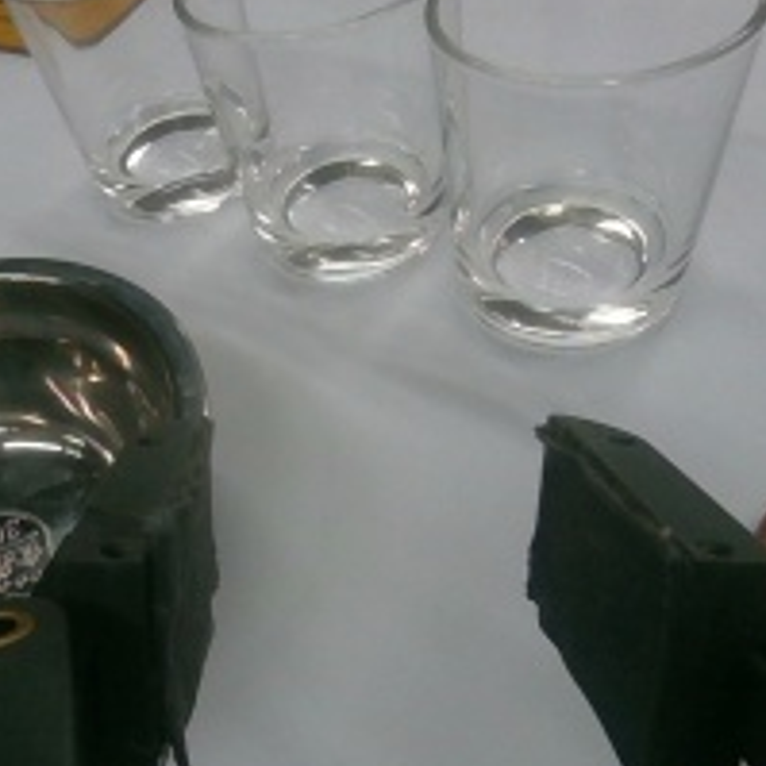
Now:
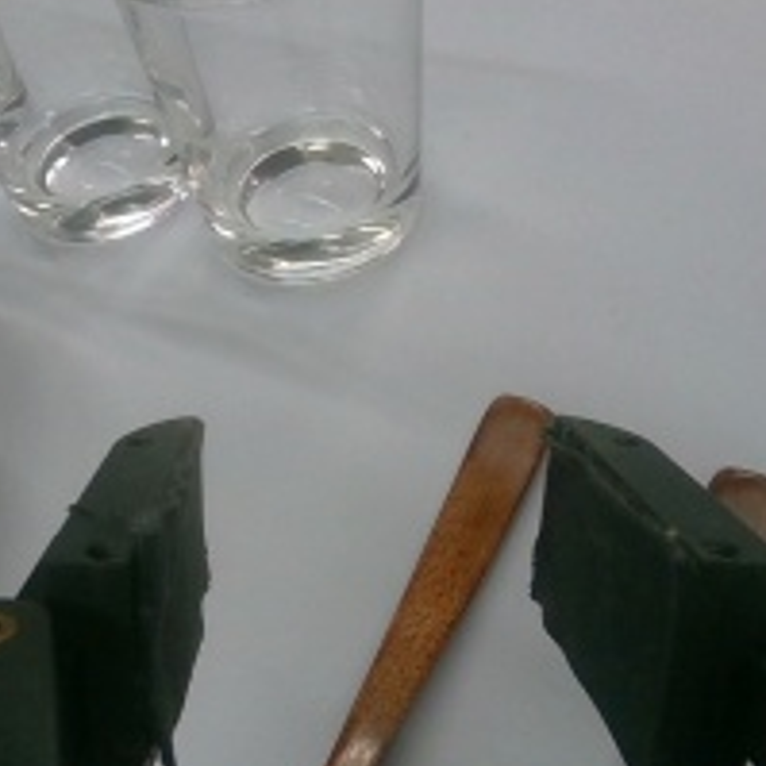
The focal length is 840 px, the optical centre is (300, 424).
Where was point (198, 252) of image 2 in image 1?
[444, 306]
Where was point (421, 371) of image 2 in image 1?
[686, 459]
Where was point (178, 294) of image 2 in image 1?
[424, 347]
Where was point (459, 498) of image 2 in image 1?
hidden
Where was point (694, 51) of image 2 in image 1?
out of view
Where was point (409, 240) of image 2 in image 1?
[668, 321]
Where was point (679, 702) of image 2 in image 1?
on the gripper
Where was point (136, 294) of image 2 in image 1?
[380, 342]
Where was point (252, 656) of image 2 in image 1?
[515, 736]
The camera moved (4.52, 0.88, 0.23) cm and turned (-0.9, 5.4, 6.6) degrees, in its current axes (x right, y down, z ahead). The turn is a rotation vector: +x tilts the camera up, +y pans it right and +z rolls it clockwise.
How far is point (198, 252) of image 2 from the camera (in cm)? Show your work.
Same point in image 1: (444, 306)
Lens distortion: small
Corrected for the turn = (444, 306) rotated by (0.9, -5.4, -6.6) degrees = (349, 283)
Parallax in x = 349 - 198 = 151 px
Pixels from centre = 349 - 300 = 49 px
Depth = (focal length · move right - pixels from centre · move ahead) / parallax = (840 · 4.52 - 49 · 0.23) / 151 = (3796.8 - 11.27) / 151 = 3785.53 / 151 = 25.1 cm
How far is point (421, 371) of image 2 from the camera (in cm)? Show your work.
Same point in image 1: (686, 459)
Lens distortion: small
Corrected for the turn = (686, 459) rotated by (0.9, -5.4, -6.6) degrees = (595, 406)
Parallax in x = 595 - 421 = 174 px
Pixels from centre = 595 - 300 = 295 px
Depth = (focal length · move right - pixels from centre · move ahead) / parallax = (840 · 4.52 - 295 · 0.23) / 174 = (3796.8 - 67.85) / 174 = 3728.95 / 174 = 21.4 cm
